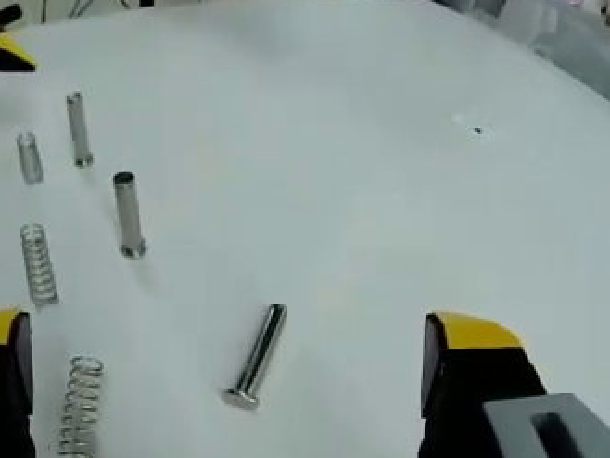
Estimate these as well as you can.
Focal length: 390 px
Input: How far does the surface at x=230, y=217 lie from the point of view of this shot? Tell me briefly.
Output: Depth: 0.262 m.
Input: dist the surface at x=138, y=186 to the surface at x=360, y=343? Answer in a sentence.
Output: I get 0.185 m.
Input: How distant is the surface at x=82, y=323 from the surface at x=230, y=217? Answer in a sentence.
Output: My estimate is 0.120 m.
